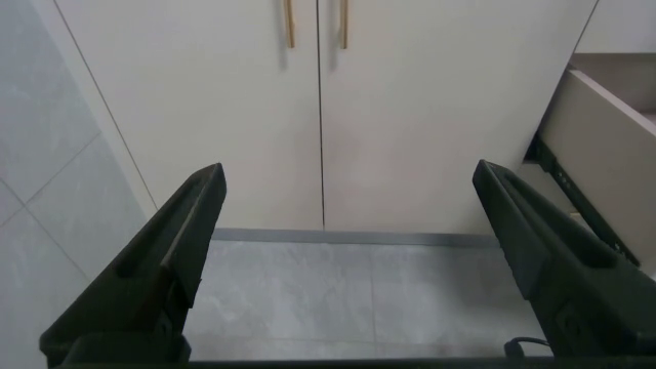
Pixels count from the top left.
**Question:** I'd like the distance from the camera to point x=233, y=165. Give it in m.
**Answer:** Somewhere near 0.672 m.

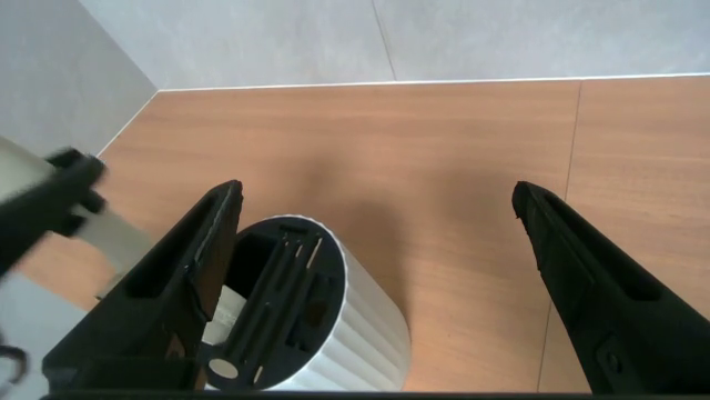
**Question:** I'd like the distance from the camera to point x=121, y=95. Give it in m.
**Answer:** Somewhere near 0.974 m.

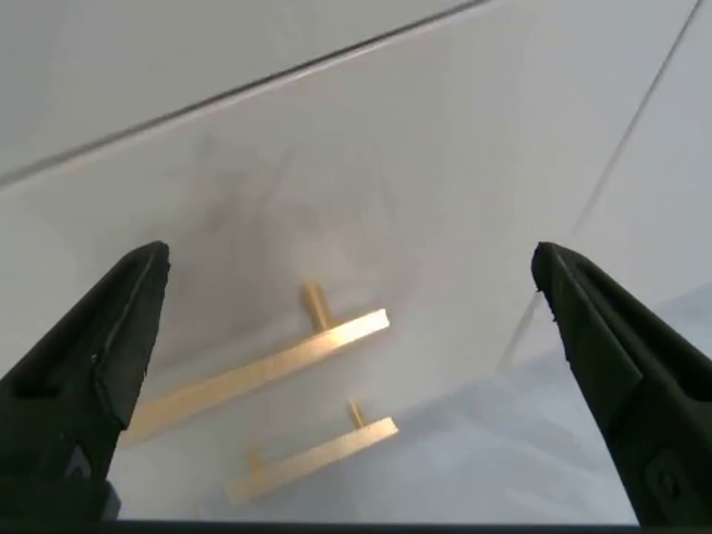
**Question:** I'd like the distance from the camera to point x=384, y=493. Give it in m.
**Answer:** Somewhere near 0.554 m.

